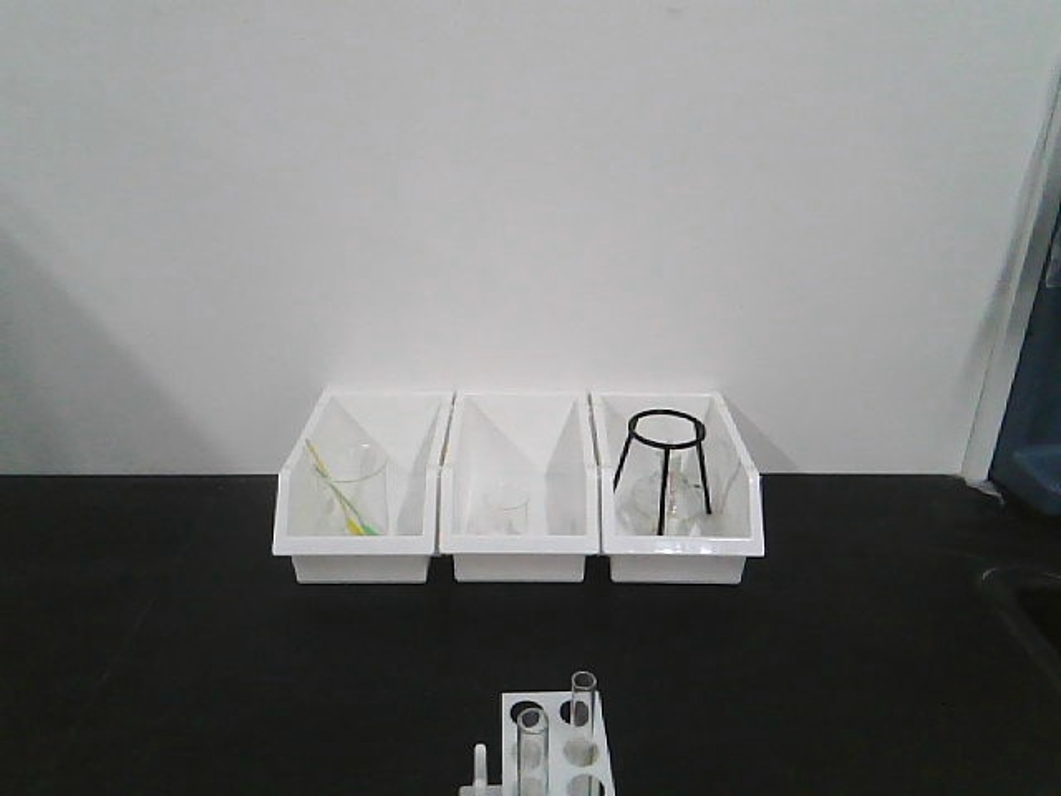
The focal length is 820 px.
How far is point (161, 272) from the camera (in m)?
0.914
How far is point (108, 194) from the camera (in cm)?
87.6
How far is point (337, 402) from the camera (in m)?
0.959
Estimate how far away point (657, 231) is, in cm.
89.0
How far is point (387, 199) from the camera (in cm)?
87.4
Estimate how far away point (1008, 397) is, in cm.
94.1
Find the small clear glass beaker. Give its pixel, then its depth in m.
(508, 503), 0.929 m
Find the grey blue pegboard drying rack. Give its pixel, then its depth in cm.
(1028, 465), 94.0 cm
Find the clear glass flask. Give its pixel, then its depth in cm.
(680, 481), 86.6 cm
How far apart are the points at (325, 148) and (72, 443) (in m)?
0.490
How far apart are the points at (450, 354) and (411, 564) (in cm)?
26.2
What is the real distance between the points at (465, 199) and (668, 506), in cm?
39.9
